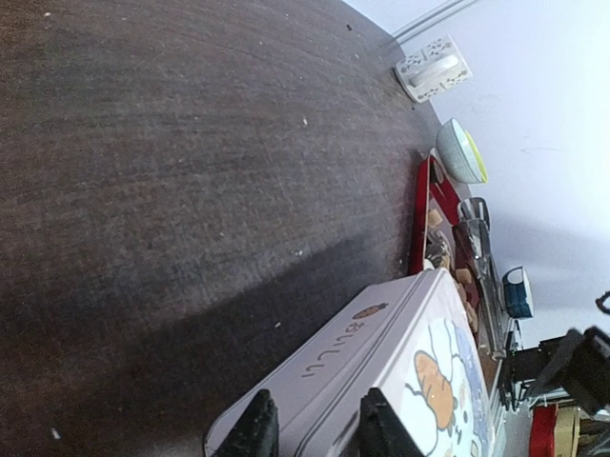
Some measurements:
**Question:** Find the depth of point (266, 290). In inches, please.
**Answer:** 6.6 in

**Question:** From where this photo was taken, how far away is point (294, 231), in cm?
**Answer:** 19.9 cm

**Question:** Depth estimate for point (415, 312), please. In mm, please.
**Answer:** 152 mm

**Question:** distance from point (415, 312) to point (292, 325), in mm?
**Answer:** 67 mm

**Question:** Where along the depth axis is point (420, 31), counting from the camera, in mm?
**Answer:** 657 mm

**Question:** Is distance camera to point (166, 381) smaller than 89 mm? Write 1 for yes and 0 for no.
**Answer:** 0

